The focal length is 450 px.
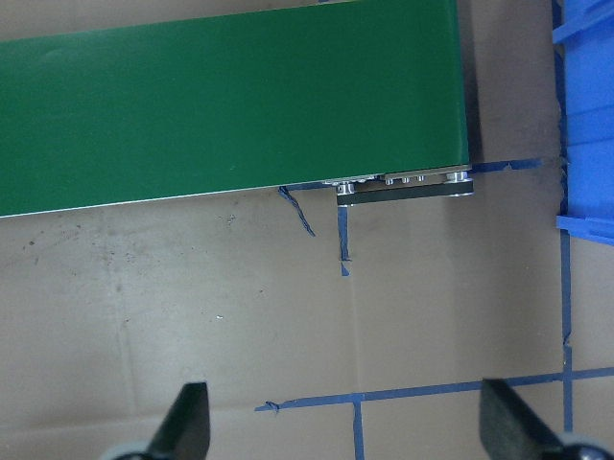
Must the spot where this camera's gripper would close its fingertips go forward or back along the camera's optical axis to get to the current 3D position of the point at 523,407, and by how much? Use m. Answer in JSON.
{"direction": "back", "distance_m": 0.037}

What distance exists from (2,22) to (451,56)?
0.443 m

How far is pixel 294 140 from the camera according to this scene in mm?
394

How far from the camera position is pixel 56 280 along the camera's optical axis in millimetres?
477

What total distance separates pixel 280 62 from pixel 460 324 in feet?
1.081

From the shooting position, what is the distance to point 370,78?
1.281 ft

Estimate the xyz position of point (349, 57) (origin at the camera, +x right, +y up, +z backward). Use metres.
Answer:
(0.035, 0.150, -0.388)

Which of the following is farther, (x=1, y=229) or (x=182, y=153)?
(x=1, y=229)

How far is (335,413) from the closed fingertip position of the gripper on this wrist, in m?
0.369

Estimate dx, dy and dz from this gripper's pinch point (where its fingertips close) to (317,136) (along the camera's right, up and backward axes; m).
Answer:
(-0.005, 0.140, -0.234)

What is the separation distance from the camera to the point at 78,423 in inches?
19.49

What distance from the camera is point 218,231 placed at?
474mm

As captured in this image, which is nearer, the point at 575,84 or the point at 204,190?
the point at 204,190

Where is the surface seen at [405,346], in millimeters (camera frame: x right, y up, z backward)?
(106, -128, -491)

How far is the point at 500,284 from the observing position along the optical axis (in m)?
0.485

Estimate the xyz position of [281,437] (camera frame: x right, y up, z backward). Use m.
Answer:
(-0.031, -0.233, -0.500)

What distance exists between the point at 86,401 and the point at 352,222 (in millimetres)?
353

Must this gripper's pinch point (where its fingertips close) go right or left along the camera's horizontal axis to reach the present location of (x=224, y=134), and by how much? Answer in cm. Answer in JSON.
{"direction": "left", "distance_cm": 8.7}

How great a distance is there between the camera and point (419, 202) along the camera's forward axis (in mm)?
473

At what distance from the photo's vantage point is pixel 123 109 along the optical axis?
39.0 cm

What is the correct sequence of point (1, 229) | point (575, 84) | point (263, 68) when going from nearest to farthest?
point (263, 68) < point (575, 84) < point (1, 229)

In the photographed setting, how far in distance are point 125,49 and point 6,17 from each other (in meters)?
0.171

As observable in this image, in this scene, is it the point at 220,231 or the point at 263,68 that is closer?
the point at 263,68

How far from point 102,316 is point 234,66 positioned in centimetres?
30.0

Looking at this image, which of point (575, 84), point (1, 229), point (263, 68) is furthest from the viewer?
point (1, 229)

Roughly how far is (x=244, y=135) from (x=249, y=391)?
0.922 ft

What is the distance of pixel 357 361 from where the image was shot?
0.492 m
